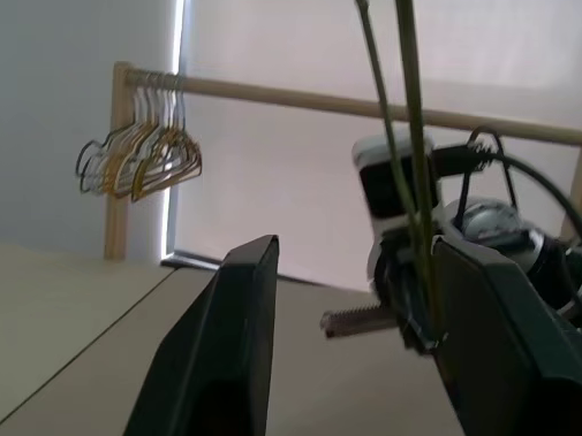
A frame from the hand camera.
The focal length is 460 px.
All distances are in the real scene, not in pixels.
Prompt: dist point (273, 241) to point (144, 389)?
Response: Point (144, 389) lies at a distance from point (273, 241) of about 4.1 centimetres.

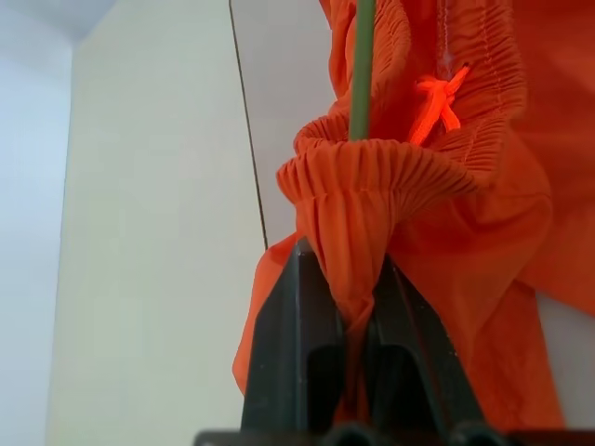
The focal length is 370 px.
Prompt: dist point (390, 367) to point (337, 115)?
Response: Point (337, 115) lies at a distance from point (390, 367) of about 5.5 centimetres.

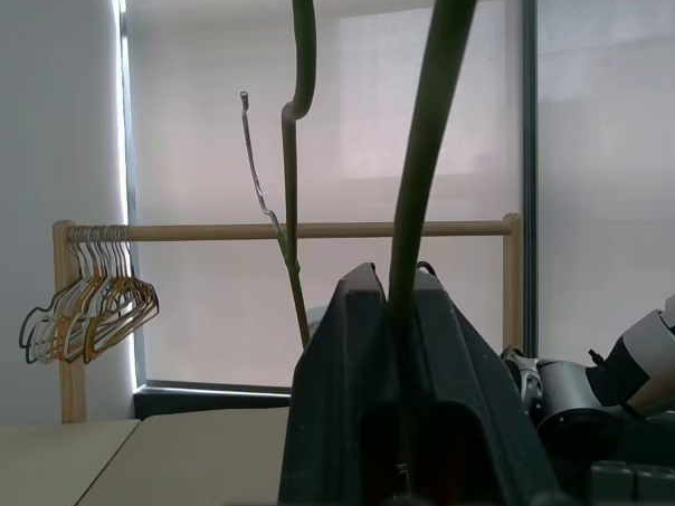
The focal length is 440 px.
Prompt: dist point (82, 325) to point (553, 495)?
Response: Point (553, 495) lies at a distance from point (82, 325) of about 70.4 centimetres.

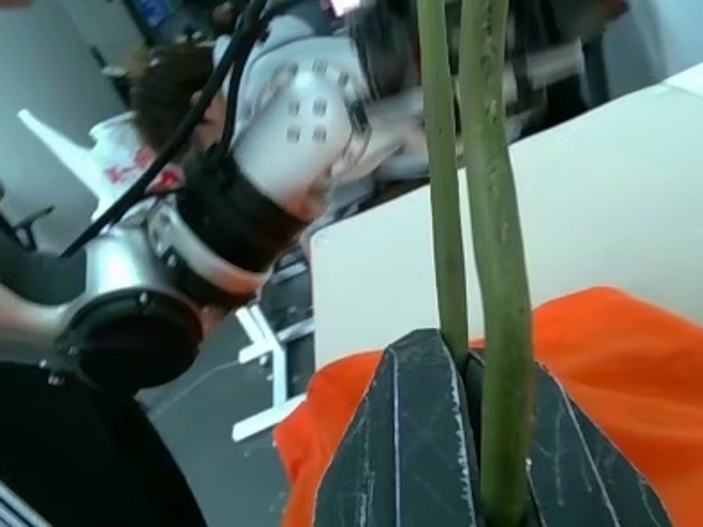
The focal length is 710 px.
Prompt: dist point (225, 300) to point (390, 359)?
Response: Point (390, 359) lies at a distance from point (225, 300) of about 29.6 centimetres.

